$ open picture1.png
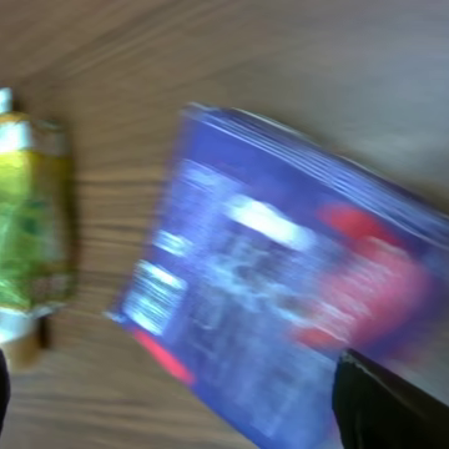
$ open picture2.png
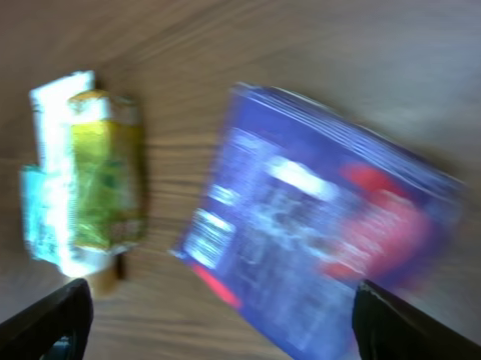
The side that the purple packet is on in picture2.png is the right.
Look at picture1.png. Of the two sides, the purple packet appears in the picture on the right.
